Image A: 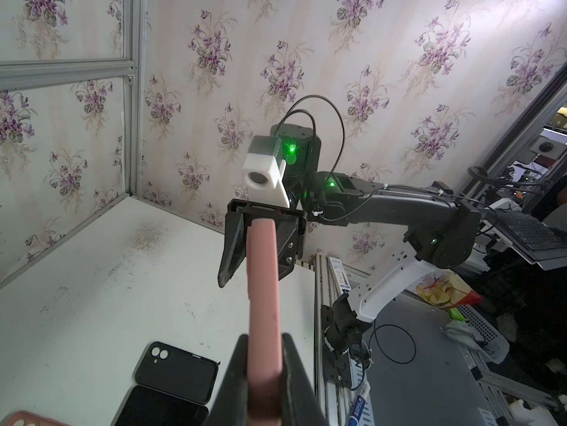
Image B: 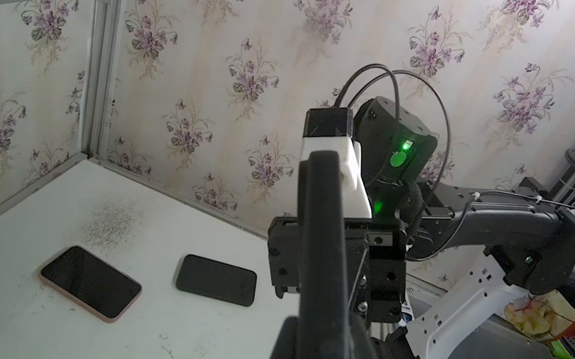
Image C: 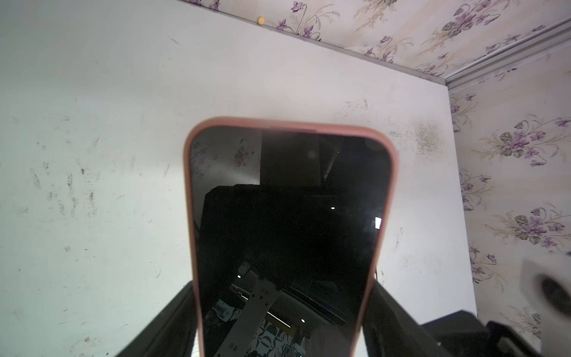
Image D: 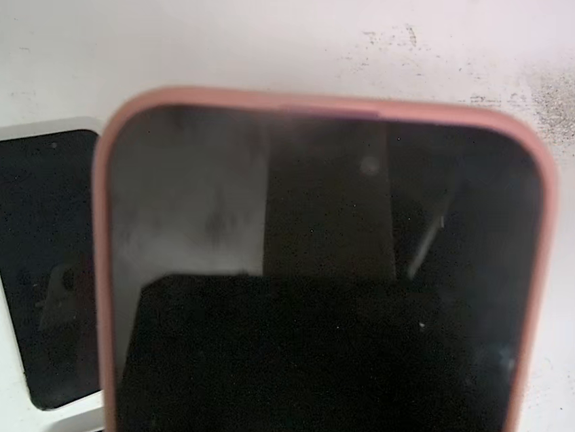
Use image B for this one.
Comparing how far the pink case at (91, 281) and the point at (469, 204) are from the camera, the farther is the pink case at (91, 281).
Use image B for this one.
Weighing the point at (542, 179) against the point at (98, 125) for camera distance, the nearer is the point at (542, 179).
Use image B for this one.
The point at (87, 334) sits 61.0cm from the camera.
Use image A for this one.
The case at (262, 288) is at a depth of 8.6cm.
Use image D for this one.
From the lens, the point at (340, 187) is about 6.8cm away.
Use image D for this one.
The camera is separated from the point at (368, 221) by 7.0cm.
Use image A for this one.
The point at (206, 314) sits 58.7cm from the camera.
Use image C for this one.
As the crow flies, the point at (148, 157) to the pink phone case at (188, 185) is 22.7cm.
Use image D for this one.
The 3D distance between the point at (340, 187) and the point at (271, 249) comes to 1.4cm.
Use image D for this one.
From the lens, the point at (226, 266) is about 7.2cm away.
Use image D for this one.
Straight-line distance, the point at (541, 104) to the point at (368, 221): 53.2cm.
